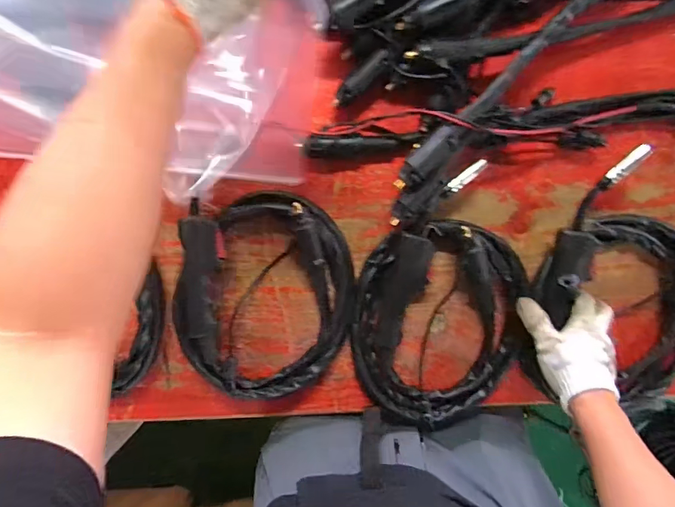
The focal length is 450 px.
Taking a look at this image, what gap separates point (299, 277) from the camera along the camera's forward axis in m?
0.630

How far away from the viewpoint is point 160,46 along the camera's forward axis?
303 mm

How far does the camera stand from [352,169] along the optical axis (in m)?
0.603

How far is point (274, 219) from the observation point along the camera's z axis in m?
0.613

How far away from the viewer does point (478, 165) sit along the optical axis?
0.556m

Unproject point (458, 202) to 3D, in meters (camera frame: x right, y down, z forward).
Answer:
(0.169, -0.070, 0.624)

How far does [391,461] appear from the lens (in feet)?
1.886

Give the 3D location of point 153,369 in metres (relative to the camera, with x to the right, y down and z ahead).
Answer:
(-0.273, 0.171, 0.663)

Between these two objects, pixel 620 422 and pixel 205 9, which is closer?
pixel 205 9

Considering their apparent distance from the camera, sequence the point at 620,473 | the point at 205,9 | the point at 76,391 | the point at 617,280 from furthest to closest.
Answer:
the point at 617,280 → the point at 620,473 → the point at 205,9 → the point at 76,391

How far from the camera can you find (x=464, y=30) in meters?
0.541

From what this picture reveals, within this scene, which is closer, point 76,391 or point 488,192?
point 76,391

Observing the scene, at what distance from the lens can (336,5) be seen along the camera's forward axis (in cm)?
52.0

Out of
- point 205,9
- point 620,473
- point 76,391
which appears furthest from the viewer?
point 620,473

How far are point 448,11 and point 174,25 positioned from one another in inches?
13.86

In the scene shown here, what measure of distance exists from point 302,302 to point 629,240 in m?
0.459

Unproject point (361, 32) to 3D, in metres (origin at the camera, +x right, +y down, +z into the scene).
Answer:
(0.029, -0.266, 0.540)

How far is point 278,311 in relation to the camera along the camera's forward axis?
0.632 meters

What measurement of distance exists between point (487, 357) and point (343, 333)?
8.10 inches

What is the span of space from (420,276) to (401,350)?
0.109m

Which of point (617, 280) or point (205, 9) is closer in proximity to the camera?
point (205, 9)

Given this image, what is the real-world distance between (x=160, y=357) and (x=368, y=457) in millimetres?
326

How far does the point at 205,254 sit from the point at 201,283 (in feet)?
0.129
